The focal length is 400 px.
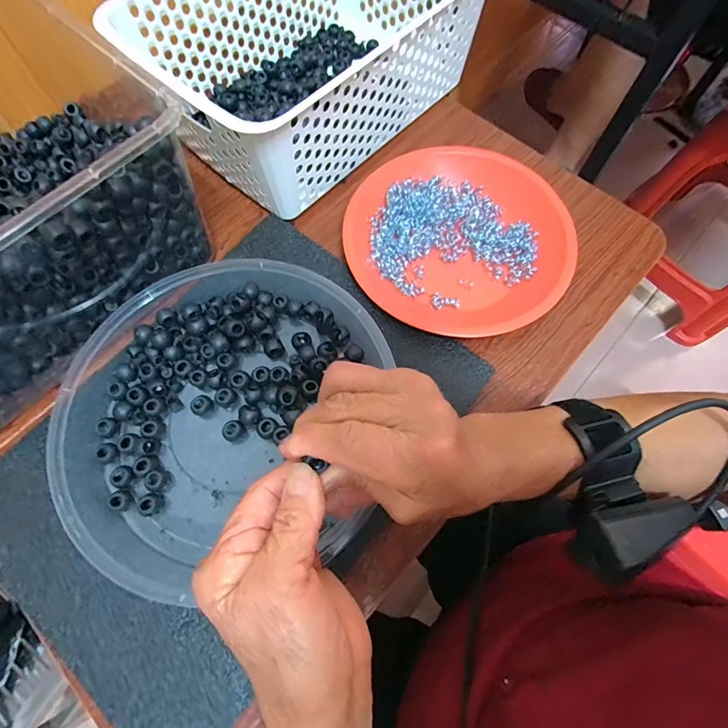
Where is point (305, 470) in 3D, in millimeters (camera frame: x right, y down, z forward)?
(-29, 53, 200)

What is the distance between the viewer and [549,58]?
121.8 centimetres

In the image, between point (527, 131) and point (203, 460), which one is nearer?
point (203, 460)

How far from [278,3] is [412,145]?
0.653 ft

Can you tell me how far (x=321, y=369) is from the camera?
308mm

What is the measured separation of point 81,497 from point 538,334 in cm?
37.2

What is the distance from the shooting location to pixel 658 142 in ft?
3.591

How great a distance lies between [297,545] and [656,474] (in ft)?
0.703

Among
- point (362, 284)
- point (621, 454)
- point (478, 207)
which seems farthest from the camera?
point (478, 207)

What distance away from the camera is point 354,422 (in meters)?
0.192

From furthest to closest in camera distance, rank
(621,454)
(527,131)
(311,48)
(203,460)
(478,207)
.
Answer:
(527,131)
(311,48)
(478,207)
(203,460)
(621,454)

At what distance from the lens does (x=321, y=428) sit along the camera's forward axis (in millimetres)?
197

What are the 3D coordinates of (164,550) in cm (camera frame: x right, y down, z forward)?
(-13.6, 12.8, 27.6)

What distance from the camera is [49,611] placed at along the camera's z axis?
0.263 meters

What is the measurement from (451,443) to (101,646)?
0.264 meters

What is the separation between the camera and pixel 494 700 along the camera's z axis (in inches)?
9.63

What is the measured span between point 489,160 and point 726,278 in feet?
3.608

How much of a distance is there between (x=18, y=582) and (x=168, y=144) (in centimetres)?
31.1

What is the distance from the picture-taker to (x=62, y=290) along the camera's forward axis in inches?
10.71

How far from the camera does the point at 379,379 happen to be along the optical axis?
204 mm

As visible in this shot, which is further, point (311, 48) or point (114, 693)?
point (311, 48)

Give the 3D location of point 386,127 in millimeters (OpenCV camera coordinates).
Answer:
(22, -232, 395)
